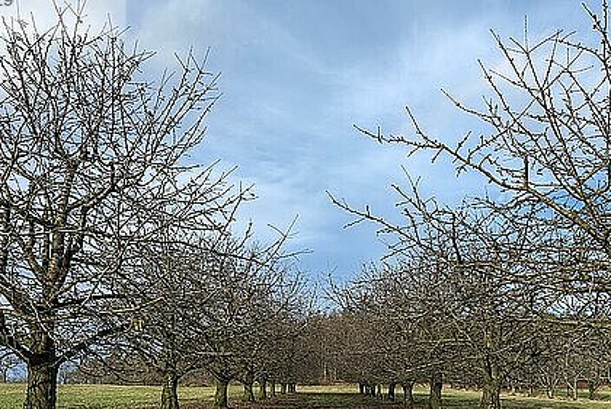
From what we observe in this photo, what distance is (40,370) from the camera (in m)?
10.9

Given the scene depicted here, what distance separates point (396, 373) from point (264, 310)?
8.13 metres

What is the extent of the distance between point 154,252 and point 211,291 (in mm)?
1474

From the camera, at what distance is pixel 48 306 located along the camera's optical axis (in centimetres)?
409

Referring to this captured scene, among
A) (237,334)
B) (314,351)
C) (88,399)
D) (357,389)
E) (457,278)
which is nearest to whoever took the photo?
(457,278)

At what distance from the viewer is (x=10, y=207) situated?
10.8ft

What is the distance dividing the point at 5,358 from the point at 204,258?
314 centimetres

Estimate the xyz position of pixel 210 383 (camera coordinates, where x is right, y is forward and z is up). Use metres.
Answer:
(-5.77, 40.12, -10.90)

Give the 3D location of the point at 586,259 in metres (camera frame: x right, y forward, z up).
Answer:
(2.78, 6.33, -0.55)

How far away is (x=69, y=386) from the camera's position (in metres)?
42.3

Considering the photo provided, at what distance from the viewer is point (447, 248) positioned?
7.84m

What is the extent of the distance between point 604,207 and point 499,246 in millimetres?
1115

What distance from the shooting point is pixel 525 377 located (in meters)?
16.1

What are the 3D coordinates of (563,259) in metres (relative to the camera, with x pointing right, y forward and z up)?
(2.78, 6.92, -0.60)

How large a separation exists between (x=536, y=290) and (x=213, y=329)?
3.90 m

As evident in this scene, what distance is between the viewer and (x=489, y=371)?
58.0 feet

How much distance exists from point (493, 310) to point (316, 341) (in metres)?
32.1

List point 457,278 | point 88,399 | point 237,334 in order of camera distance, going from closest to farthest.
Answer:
1. point 457,278
2. point 237,334
3. point 88,399

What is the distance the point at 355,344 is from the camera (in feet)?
102

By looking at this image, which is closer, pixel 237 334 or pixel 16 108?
pixel 16 108

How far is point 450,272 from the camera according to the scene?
7.85m

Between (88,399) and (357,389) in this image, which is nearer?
(88,399)

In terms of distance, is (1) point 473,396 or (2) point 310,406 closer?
(2) point 310,406
